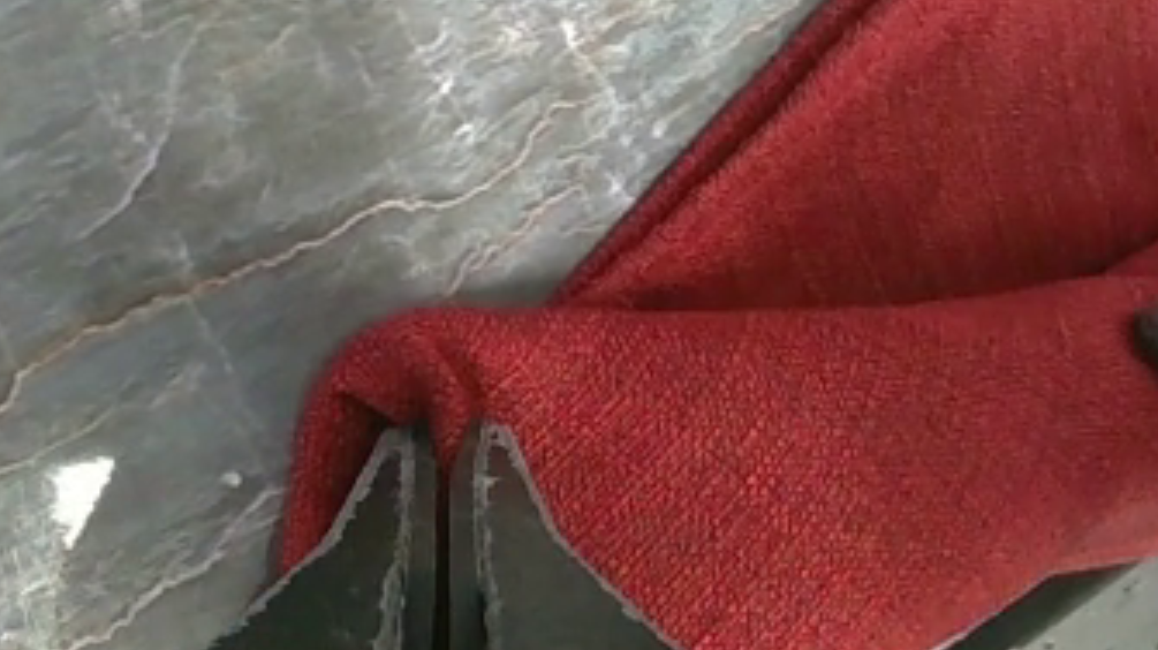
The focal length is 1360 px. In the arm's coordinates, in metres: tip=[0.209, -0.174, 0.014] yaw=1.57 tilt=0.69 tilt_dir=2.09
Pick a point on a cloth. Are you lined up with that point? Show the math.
Cloth: pixel (831, 402)
Where the gripper would land if lowered vertically: (396, 409)
Gap right in the picture ~ 0.046 m
Gap up in the picture ~ -0.005 m
Picture right, in the arm's axes = (cos(yaw), sin(yaw)) = (cos(1.57), sin(1.57)) = (0.001, 1.000)
Picture up, in the arm's axes = (-sin(yaw), cos(yaw)) = (-1.000, 0.001)
Move = gap right * picture right + gap up * picture up = 0.046 * (0.001, 1.000) + (-0.005) * (-1.000, 0.001) = (0.005, 0.046) m
Goal = tip + move = (0.209, -0.174) + (0.005, 0.046) = (0.214, -0.128) m
Length of the move = sqrt(0.005**2 + 0.046**2) = 0.046 m
Lined up (within 0.02 m)? 0.046 >= 0.02, so no
